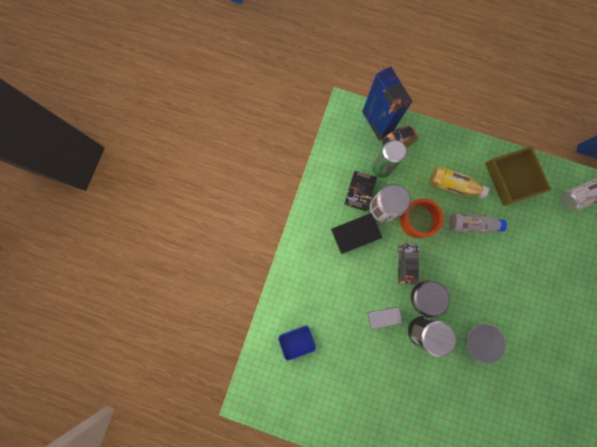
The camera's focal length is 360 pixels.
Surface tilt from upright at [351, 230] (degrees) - 90 deg
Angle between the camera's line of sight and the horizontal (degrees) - 82 deg
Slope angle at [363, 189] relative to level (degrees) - 0 deg
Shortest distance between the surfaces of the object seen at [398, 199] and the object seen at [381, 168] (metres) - 0.04 m
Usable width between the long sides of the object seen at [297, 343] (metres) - 0.05 m
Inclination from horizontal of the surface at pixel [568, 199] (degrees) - 89 deg
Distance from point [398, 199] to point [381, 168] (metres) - 0.10 m
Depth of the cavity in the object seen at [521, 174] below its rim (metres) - 0.03 m
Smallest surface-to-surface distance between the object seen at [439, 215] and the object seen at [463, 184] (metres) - 0.05 m
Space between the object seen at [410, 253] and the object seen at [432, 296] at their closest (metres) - 0.01 m
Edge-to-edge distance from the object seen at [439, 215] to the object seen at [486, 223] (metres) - 0.03 m
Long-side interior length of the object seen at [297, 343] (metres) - 0.07 m
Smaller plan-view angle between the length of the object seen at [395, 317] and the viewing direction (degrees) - 81 deg
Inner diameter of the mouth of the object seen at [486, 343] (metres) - 0.09 m
